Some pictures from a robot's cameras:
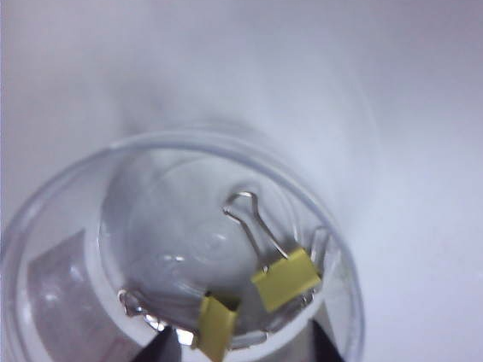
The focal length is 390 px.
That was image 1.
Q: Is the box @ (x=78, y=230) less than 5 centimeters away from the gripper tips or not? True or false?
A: False.
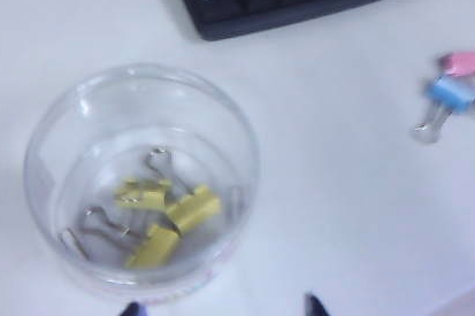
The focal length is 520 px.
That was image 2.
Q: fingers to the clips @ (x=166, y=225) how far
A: 18.6 centimeters.
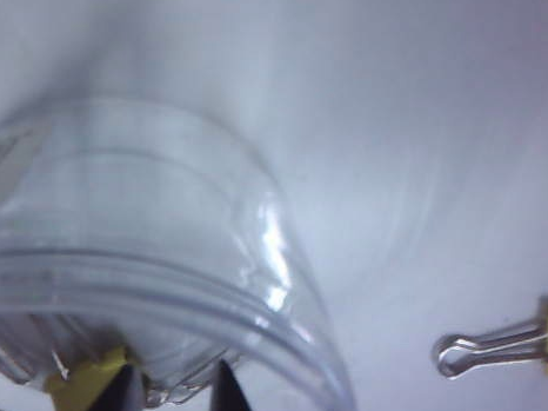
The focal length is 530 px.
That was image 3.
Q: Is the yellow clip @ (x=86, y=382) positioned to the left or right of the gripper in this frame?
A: Left.
